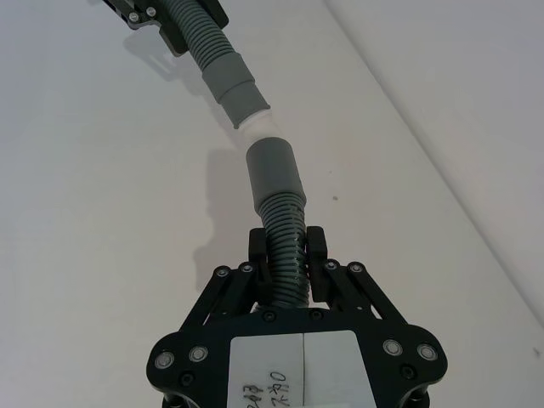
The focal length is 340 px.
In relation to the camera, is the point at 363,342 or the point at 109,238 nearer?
the point at 363,342

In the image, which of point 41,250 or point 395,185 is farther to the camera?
point 395,185

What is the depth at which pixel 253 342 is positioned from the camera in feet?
0.347

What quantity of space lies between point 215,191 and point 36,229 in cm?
13.0

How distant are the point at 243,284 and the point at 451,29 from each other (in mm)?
357

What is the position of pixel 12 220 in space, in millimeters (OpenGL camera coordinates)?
(-184, -12, -232)

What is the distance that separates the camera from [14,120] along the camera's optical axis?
0.258 meters

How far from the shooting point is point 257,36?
0.358m

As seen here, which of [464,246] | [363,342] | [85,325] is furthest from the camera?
[464,246]

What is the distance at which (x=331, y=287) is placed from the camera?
0.146 meters

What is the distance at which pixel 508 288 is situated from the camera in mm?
326

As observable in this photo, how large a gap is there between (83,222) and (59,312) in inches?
2.48

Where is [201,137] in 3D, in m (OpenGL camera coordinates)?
(-0.063, 0.059, -0.295)

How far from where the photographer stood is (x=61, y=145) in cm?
25.9

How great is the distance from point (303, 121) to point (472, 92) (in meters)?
0.184

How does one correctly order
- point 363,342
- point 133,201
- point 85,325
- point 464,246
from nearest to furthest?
point 363,342
point 85,325
point 133,201
point 464,246

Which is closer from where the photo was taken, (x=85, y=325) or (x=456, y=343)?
(x=85, y=325)

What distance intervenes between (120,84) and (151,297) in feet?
0.618

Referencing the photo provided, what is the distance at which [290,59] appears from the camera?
0.357 meters

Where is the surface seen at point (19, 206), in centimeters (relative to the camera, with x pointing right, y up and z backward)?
(-18.2, -0.2, -23.7)

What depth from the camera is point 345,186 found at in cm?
31.4

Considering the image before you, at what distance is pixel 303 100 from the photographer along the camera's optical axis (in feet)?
1.115

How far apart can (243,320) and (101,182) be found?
197 millimetres
